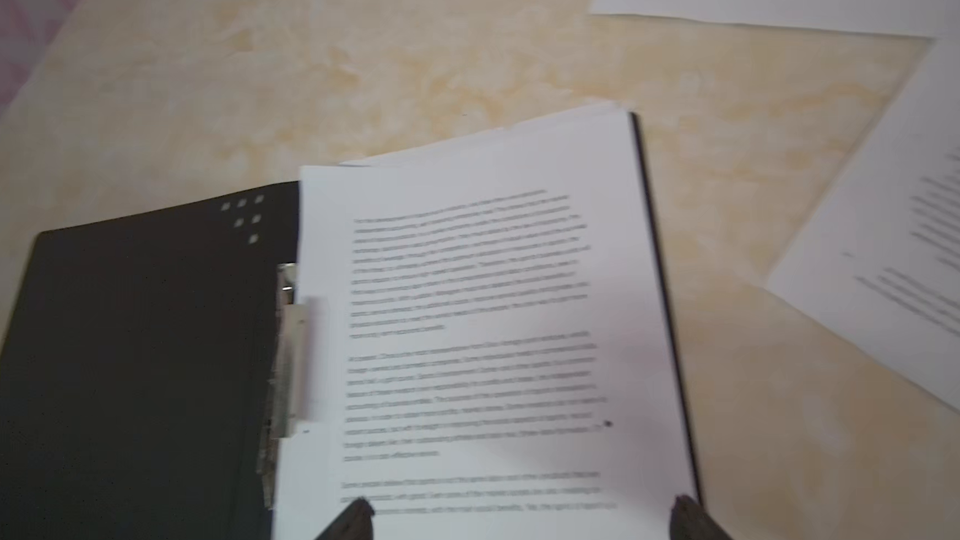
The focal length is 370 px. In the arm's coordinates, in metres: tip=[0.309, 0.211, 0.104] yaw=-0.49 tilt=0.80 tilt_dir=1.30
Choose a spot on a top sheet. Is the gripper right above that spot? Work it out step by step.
Top sheet: at (477, 346)
Going straight down, the gripper lands at: (556, 477)
Offset right in the image ≈ -0.041 m
Offset up in the image ≈ 0.063 m
Image right, in the arm's axes = (cos(yaw), sin(yaw)) = (cos(-0.49), sin(-0.49)) = (0.882, -0.471)
Image up, in the arm's axes = (-sin(yaw), cos(yaw)) = (0.471, 0.882)
Move = offset right × image right + offset up × image up = -0.041 × (0.882, -0.471) + 0.063 × (0.471, 0.882) = (-0.006, 0.075) m
Target = tip + move = (0.309, 0.211) + (-0.006, 0.075) = (0.303, 0.286) m
Distance to move = √((-0.006)² + 0.075²) = 0.075 m
Lined up (within 0.02 m)? 0.075 ≥ 0.02, so no
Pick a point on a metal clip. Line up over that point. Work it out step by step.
Metal clip: at (288, 365)
Going straight down, the gripper lands at: (556, 477)
Offset right in the image ≈ -0.160 m
Offset up in the image ≈ 0.058 m
Image right, in the arm's axes = (cos(yaw), sin(yaw)) = (cos(-0.49), sin(-0.49)) = (0.882, -0.471)
Image up, in the arm's axes = (-sin(yaw), cos(yaw)) = (0.471, 0.882)
Move = offset right × image right + offset up × image up = -0.160 × (0.882, -0.471) + 0.058 × (0.471, 0.882) = (-0.114, 0.127) m
Target = tip + move = (0.309, 0.211) + (-0.114, 0.127) = (0.195, 0.338) m
Distance to move = √((-0.114)² + 0.127²) = 0.171 m
Lined up already (within 0.02 m)? 0.171 ≥ 0.02, so no
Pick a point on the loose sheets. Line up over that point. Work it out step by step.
Loose sheets: at (955, 249)
Going straight down, the gripper lands at: (556, 477)
Offset right in the image ≈ 0.190 m
Offset up in the image ≈ 0.094 m
Image right, in the arm's axes = (cos(yaw), sin(yaw)) = (cos(-0.49), sin(-0.49)) = (0.882, -0.471)
Image up, in the arm's axes = (-sin(yaw), cos(yaw)) = (0.471, 0.882)
Move = offset right × image right + offset up × image up = 0.190 × (0.882, -0.471) + 0.094 × (0.471, 0.882) = (0.212, -0.007) m
Target = tip + move = (0.309, 0.211) + (0.212, -0.007) = (0.521, 0.204) m
Distance to move = √(0.212² + (-0.007)²) = 0.212 m
Lined up already (within 0.02 m)? 0.212 ≥ 0.02, so no
